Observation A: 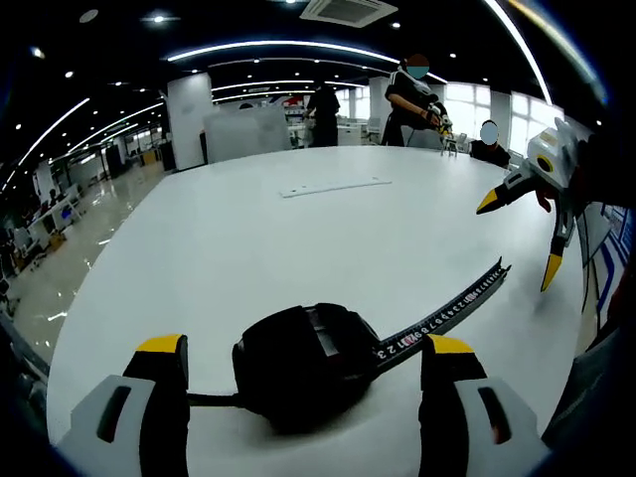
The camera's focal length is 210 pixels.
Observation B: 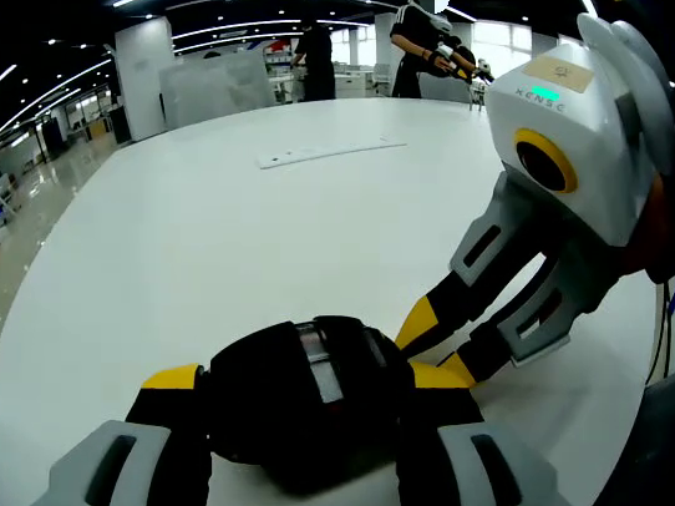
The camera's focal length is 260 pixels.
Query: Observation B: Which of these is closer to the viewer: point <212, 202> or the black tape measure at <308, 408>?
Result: That would be the black tape measure at <308, 408>.
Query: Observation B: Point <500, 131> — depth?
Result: About 8.2 centimetres.
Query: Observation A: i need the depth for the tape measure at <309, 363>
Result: 7.8 centimetres, roughly.
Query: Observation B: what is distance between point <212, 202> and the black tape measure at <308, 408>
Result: The distance is about 31.5 centimetres.
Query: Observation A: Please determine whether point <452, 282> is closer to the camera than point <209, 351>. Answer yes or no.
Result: No.
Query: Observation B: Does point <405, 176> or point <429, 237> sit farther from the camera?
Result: Point <405, 176> is farther.
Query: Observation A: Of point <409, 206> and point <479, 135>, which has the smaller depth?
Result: Point <409, 206> is the nearer one.
